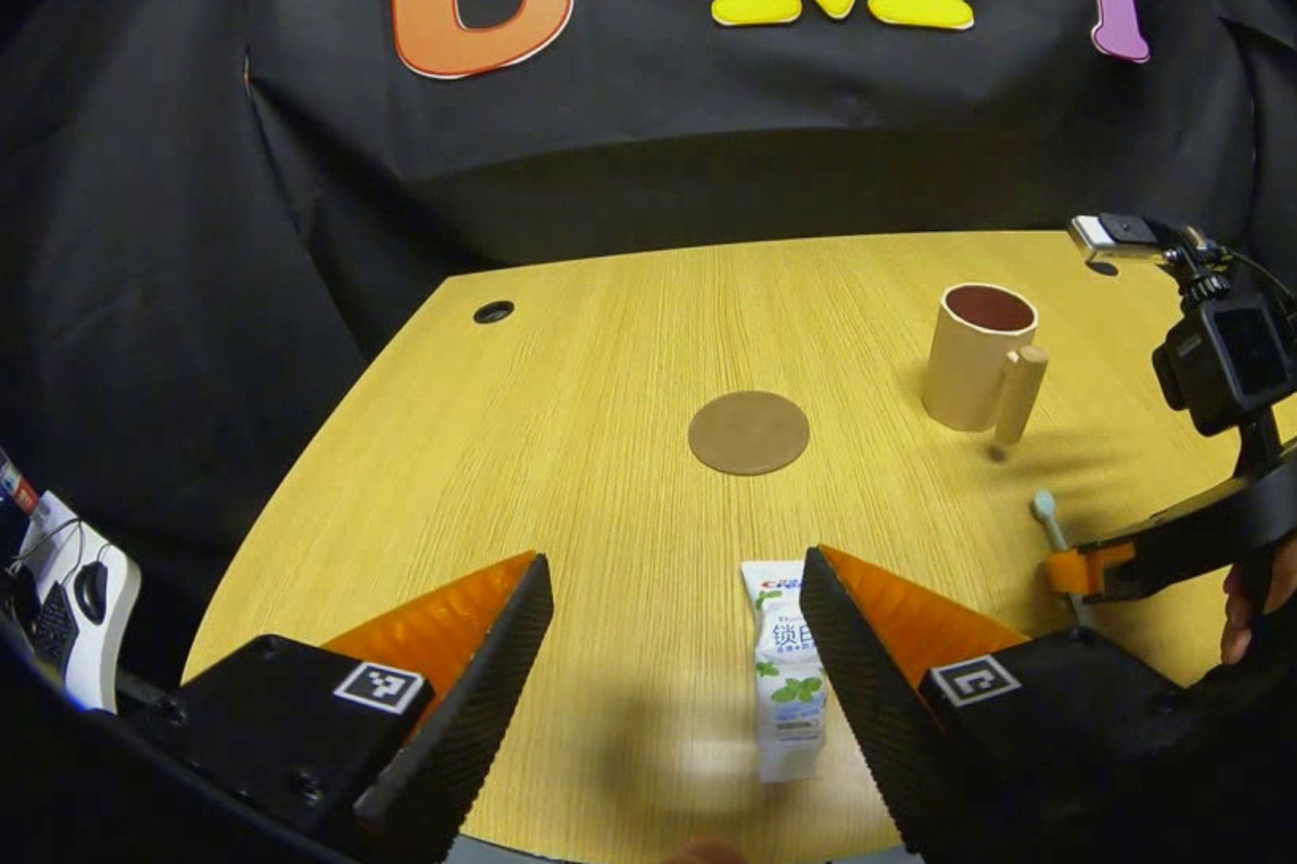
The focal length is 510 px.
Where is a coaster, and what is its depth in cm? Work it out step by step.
Location: (750, 432)
Opposite edges: (688, 433), (809, 433)
Apparent size = 809 - 688 = 121 px
True size ~ 8.0 cm
Distance = focal length * true size / apparent size = 510 * 8.0 / 121 = 33.7 cm
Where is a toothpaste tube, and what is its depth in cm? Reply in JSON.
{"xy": [788, 688], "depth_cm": 18.1}
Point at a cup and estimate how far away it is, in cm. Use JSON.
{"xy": [983, 338], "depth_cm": 26.2}
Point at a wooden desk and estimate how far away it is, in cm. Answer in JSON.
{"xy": [589, 411], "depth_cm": 37.0}
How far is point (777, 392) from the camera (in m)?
0.350
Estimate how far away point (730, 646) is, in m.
0.214
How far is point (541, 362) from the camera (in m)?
0.428
